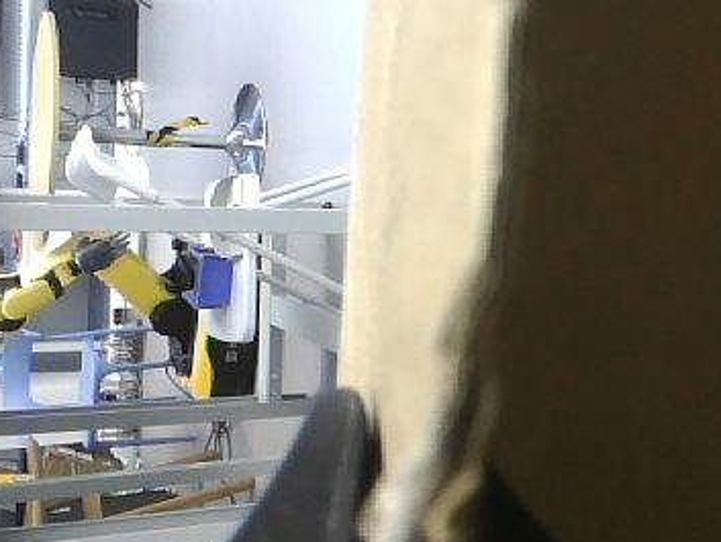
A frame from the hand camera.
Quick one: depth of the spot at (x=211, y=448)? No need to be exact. 365cm or so.
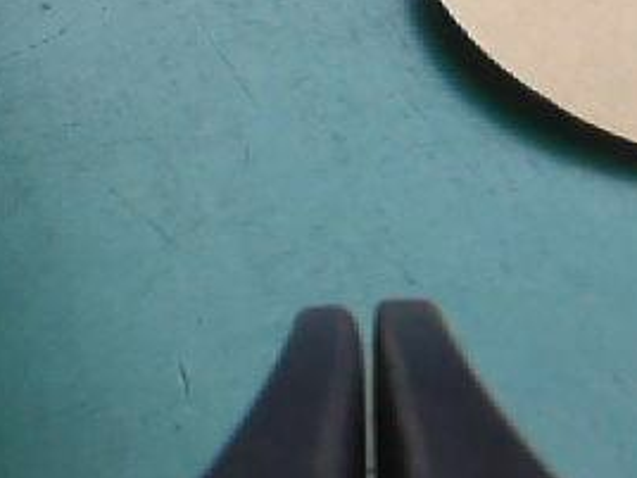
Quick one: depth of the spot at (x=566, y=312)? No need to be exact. 31cm or so.
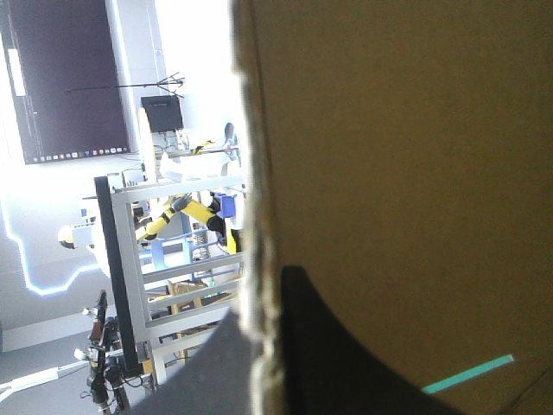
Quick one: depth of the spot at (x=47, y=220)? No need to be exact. 481cm or so.
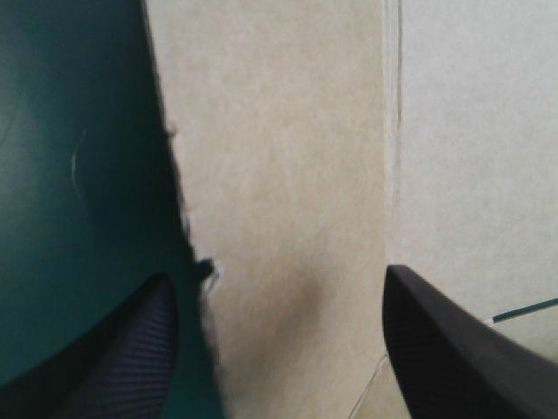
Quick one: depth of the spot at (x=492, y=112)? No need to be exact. 18cm or so.
